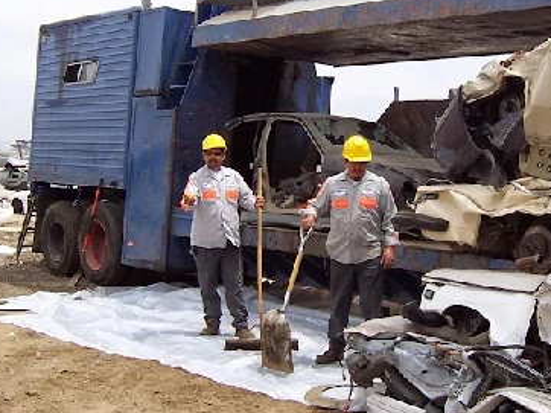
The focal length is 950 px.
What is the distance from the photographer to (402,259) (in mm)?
6760

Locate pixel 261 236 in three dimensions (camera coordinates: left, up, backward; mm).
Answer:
(111, -238, -7596)

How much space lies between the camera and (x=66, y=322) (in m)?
8.30

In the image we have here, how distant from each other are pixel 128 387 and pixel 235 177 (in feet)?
7.21

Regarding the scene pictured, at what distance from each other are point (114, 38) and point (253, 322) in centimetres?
407

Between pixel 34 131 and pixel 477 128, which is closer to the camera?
pixel 477 128

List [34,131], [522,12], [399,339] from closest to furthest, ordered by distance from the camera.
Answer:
[399,339]
[522,12]
[34,131]

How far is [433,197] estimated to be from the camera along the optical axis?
594 cm

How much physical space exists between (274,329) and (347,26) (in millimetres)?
2729

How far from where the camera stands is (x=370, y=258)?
6.47 meters

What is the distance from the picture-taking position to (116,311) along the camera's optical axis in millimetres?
8771

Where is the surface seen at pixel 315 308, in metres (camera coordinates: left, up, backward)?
(-0.38, -0.94, -8.87)

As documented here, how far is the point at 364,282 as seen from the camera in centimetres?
654

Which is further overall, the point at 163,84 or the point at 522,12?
the point at 163,84

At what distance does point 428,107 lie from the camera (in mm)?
9519

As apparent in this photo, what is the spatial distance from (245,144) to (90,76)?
249cm

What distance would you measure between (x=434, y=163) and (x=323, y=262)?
154cm

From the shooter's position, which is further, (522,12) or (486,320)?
(522,12)

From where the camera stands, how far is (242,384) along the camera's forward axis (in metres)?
6.21

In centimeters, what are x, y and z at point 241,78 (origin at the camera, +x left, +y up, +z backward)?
(37, 137, -1016)

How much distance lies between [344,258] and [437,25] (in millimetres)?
2126

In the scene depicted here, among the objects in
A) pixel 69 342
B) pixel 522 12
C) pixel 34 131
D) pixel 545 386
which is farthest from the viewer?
pixel 34 131

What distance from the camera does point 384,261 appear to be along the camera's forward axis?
6357 mm
